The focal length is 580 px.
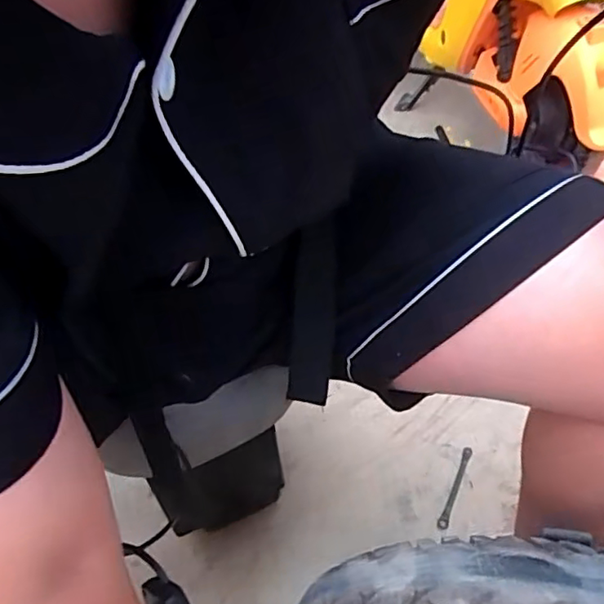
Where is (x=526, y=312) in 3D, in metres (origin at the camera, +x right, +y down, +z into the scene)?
(0.146, 0.007, 0.375)

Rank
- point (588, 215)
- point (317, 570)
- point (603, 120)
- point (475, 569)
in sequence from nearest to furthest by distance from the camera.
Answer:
point (475, 569)
point (588, 215)
point (317, 570)
point (603, 120)

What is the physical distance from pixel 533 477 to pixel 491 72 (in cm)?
111.8

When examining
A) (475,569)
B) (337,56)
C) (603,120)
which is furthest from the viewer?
(603,120)

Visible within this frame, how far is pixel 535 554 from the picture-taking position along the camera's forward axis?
322 millimetres

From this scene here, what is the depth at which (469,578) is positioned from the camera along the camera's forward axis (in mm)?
322

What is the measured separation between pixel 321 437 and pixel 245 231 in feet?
2.227

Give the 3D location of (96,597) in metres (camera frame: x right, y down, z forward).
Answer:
(-0.109, 0.157, 0.306)

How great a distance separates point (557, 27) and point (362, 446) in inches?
37.94

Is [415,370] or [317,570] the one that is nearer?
[415,370]

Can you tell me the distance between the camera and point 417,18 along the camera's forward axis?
0.820ft

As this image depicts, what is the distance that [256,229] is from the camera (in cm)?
27.5

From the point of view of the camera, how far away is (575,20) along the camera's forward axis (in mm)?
1189

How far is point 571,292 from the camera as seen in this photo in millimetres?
366

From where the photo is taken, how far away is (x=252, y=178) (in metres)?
0.258

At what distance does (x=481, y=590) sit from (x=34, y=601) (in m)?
0.228

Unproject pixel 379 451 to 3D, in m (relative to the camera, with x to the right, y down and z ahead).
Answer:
(0.119, 0.232, 0.890)

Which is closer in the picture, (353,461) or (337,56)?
(337,56)

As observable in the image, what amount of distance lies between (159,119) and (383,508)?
2.294ft

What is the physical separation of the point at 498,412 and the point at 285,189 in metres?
0.755

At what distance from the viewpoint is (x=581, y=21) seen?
1.178 m

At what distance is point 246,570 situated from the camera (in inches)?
28.67

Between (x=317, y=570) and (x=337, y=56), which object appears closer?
(x=337, y=56)
